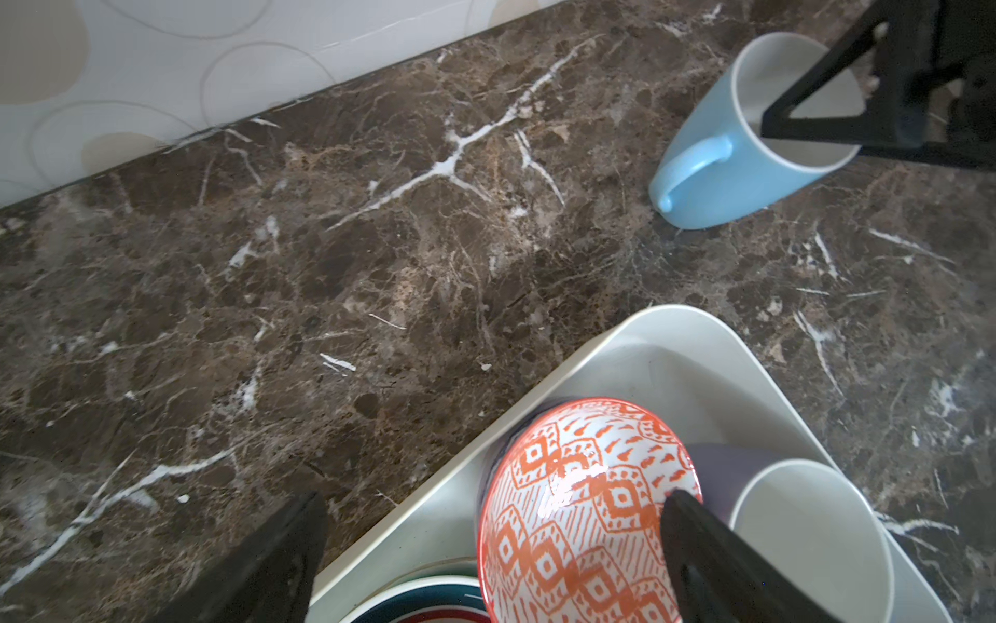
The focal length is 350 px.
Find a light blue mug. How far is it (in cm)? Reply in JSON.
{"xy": [728, 172], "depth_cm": 20.8}
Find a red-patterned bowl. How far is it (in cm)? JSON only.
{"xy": [586, 476], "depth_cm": 21.1}
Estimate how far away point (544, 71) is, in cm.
30.4
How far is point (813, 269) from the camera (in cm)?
29.9
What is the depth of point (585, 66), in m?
0.310
